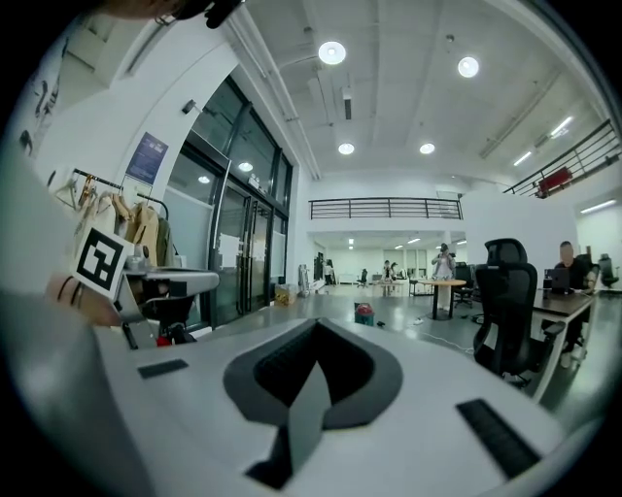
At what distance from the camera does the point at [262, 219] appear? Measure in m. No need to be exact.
Roughly 3.3 m from the viewpoint.
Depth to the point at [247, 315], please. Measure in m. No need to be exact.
Roughly 2.6 m from the viewpoint.
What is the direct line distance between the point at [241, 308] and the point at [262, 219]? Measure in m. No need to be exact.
That's roughly 2.0 m.
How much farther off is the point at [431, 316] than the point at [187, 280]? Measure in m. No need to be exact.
by 2.3 m
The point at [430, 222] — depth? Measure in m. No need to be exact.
I'd say 4.7 m.
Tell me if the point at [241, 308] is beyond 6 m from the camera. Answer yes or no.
No.
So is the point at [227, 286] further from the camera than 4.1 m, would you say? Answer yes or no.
No.
